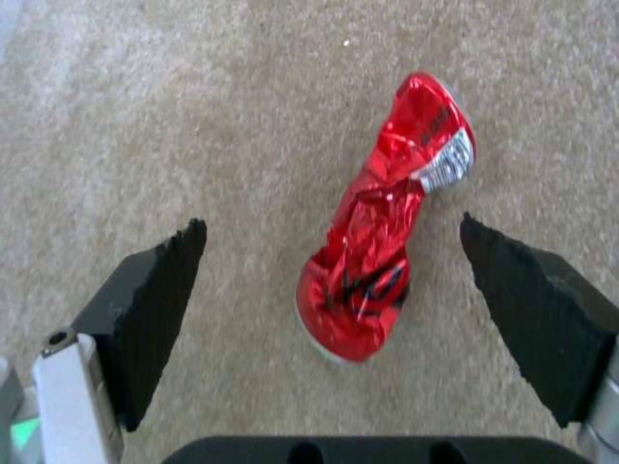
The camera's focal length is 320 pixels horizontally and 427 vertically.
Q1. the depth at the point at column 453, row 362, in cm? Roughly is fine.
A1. The camera is 18 centimetres from the point at column 453, row 362.

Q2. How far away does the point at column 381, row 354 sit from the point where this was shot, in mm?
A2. Around 192 millimetres.

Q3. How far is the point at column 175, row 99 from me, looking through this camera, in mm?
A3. Estimated at 283 millimetres.

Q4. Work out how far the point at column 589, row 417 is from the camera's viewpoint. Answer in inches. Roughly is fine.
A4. It's roughly 3 inches from the lens.

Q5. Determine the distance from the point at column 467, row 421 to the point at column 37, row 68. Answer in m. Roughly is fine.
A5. Just about 0.49 metres.

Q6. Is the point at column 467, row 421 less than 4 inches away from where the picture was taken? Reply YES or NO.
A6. NO

